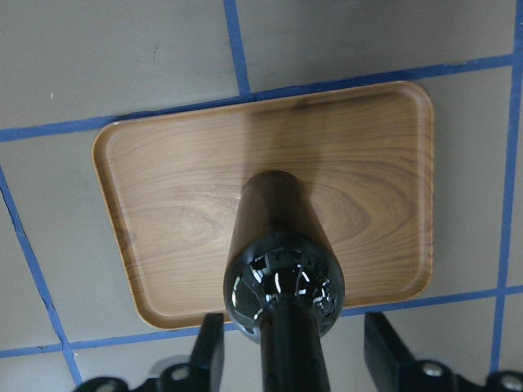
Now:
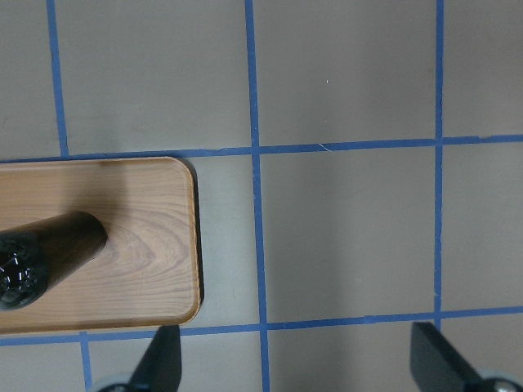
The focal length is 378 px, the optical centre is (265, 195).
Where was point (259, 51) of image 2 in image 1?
out of view
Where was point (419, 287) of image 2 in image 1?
out of view
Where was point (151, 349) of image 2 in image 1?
on the gripper
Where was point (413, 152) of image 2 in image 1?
out of view
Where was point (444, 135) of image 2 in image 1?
out of view
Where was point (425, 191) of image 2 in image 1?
out of view
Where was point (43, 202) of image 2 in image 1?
[220, 163]
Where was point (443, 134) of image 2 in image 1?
out of view
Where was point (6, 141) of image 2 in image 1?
[159, 82]
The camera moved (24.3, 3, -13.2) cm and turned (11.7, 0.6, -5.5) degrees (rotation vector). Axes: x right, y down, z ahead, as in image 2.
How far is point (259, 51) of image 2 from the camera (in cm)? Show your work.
Match in image 1: out of view, so can't triangulate
Depth by eye ~ 47.5 cm
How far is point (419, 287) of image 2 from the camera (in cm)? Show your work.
Match in image 1: out of view, so can't triangulate
Depth by eye ~ 50.8 cm
